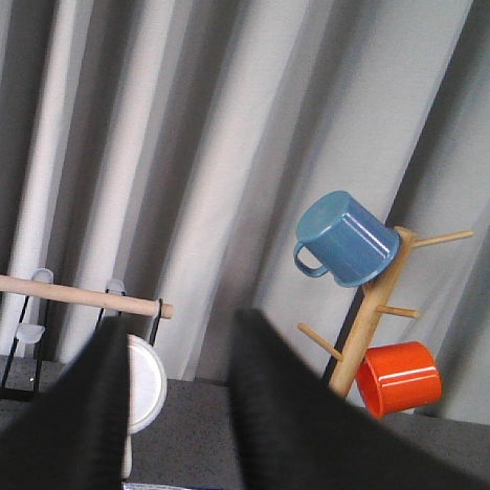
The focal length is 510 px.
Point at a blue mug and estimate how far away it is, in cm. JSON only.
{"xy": [354, 246], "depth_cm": 48.2}
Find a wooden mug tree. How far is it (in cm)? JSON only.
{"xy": [377, 291], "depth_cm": 51.3}
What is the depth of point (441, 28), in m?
0.541
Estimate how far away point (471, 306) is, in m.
0.663
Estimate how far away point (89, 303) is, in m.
0.455
